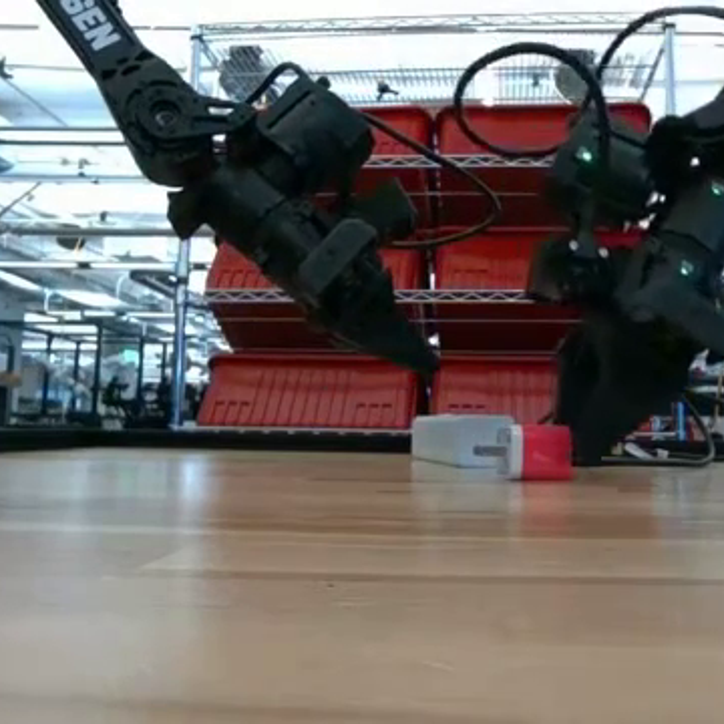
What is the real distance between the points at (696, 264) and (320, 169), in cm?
26.9
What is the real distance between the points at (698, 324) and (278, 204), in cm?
28.9
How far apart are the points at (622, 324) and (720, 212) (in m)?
0.099
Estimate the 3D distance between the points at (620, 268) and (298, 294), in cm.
19.3
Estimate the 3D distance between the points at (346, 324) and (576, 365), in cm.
15.7
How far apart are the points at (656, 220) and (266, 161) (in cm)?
28.2
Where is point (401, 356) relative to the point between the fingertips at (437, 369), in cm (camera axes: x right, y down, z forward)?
-2.5, -0.9, -1.2
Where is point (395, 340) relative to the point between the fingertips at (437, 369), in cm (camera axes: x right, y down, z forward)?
-2.9, -2.0, -1.4
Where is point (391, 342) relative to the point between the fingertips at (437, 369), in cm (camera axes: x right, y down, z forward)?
-3.2, -1.8, -1.4
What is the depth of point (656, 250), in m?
0.405
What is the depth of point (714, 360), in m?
0.337
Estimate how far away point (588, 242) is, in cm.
38.2
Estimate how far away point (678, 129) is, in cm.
40.8
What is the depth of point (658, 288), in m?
0.327
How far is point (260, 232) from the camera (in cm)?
44.8
